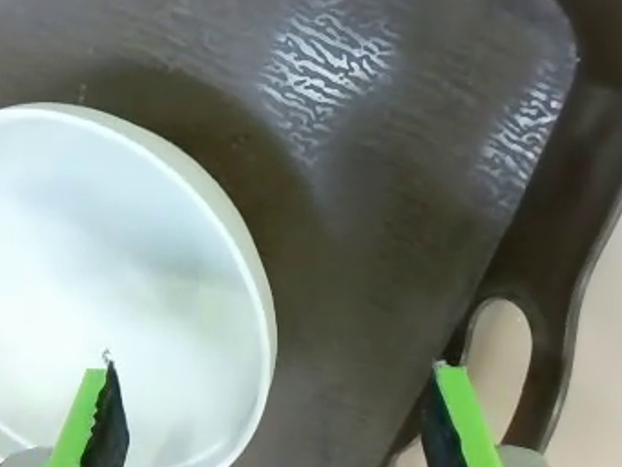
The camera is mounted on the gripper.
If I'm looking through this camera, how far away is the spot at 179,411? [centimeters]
18.6
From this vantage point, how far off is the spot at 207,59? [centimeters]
18.4
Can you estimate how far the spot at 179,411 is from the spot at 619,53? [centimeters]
15.6
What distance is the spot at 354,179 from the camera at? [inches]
7.5
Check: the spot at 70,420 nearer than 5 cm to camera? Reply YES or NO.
NO
